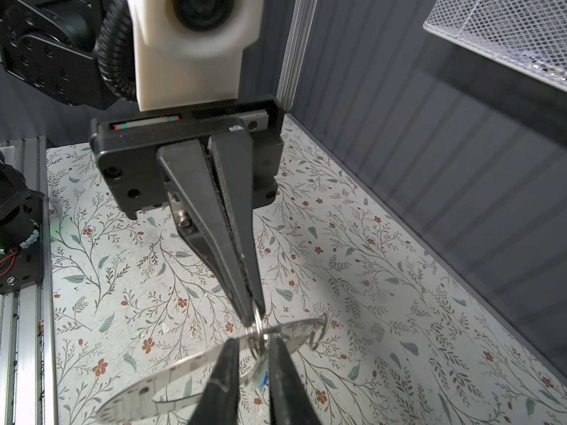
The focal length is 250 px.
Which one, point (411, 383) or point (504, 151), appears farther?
point (504, 151)

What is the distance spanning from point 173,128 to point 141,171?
0.027m

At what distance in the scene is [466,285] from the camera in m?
0.577

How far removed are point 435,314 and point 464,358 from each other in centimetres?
7.0

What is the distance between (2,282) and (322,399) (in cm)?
51.9

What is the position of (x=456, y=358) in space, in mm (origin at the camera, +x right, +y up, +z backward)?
(289, -233, -463)

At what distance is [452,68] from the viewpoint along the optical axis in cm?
51.5

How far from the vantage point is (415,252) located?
1.972ft

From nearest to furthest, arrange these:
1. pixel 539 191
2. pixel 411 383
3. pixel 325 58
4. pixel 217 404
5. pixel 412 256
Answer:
pixel 217 404 < pixel 411 383 < pixel 539 191 < pixel 412 256 < pixel 325 58

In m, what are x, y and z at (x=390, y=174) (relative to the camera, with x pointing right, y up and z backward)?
(0.272, 0.095, -0.683)

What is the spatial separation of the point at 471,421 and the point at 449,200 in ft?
1.215

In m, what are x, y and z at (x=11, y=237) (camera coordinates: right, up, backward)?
(-0.446, -0.038, -0.359)

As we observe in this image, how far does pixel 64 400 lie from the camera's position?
0.291 metres

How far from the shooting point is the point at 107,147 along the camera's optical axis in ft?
0.328

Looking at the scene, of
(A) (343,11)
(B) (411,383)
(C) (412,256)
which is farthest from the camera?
(A) (343,11)

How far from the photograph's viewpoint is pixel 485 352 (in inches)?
19.05

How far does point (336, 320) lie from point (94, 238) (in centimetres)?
46.7

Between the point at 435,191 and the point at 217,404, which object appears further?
the point at 435,191

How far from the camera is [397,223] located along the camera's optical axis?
64.9 centimetres

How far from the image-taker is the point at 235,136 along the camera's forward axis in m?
0.119

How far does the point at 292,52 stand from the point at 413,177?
517mm

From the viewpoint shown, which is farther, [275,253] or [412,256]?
[412,256]

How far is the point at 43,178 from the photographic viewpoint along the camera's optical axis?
1.600 ft
